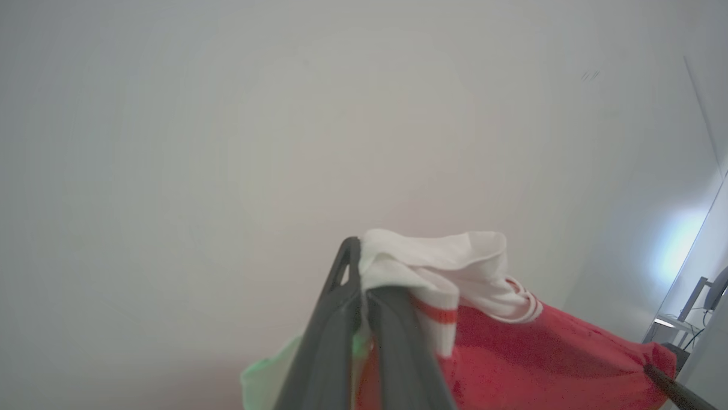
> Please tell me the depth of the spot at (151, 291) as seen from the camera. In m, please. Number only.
0.175
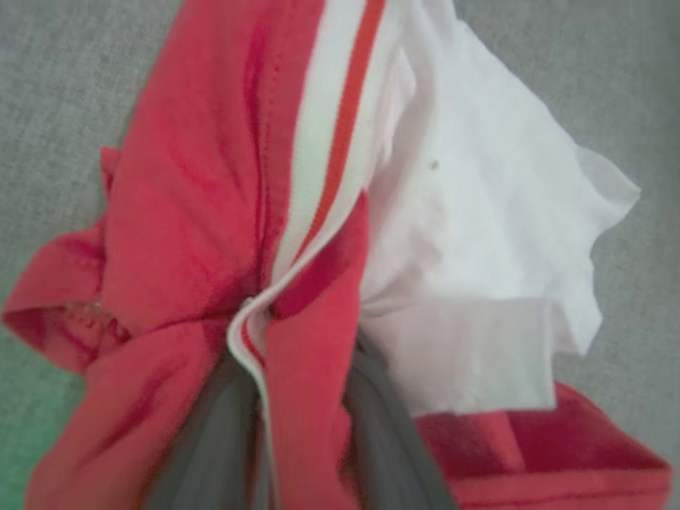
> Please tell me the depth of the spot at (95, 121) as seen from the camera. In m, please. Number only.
0.074
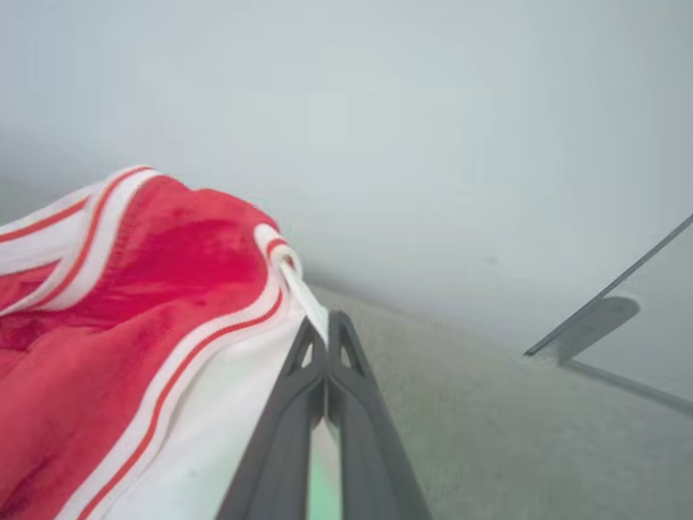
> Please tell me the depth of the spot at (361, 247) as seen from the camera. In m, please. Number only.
0.351
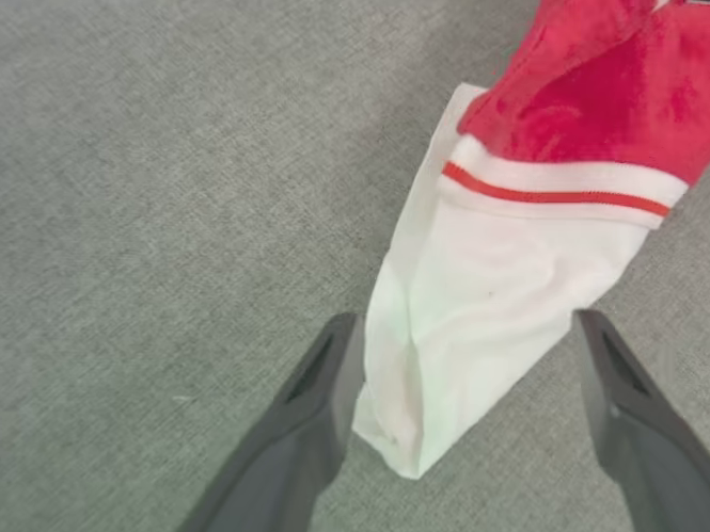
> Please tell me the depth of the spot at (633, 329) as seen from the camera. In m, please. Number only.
0.162
